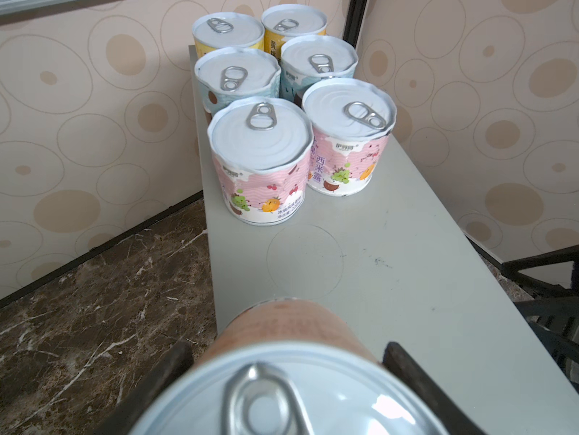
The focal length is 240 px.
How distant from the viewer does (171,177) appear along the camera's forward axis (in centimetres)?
60.6

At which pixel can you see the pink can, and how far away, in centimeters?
(261,166), 15.7 centimeters

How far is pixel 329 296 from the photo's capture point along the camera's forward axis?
0.175 metres

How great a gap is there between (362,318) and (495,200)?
0.630 m

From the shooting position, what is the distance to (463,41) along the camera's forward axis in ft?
1.647

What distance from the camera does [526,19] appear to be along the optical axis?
1.390ft

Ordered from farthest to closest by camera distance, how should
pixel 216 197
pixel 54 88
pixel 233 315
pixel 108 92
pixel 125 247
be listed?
pixel 125 247, pixel 108 92, pixel 54 88, pixel 216 197, pixel 233 315

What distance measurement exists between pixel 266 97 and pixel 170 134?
430 mm

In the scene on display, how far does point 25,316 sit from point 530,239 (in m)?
1.104

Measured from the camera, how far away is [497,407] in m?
0.146

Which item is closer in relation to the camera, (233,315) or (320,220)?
(233,315)

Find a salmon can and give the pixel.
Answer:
[291,327]

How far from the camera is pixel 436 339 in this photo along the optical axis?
164mm

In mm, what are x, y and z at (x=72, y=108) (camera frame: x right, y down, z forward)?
(-357, -166, 393)

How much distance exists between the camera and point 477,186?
2.015 feet

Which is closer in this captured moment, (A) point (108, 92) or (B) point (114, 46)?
(B) point (114, 46)

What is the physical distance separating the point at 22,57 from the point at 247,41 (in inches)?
13.01

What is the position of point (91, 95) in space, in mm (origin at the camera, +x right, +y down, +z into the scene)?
(-329, -190, 399)

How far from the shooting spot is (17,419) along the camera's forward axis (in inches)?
15.44

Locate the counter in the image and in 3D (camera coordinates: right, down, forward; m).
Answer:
(431, 282), at (0.107, 0.045, 0.185)
